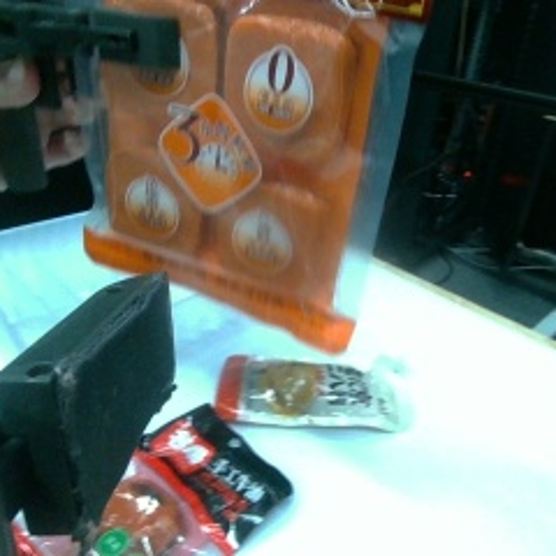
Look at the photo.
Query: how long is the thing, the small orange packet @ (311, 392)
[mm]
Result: 154 millimetres, roughly.
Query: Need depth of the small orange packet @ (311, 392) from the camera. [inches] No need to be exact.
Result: 17 inches from the camera.
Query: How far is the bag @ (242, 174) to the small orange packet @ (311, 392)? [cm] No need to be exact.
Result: I'd say 22 centimetres.
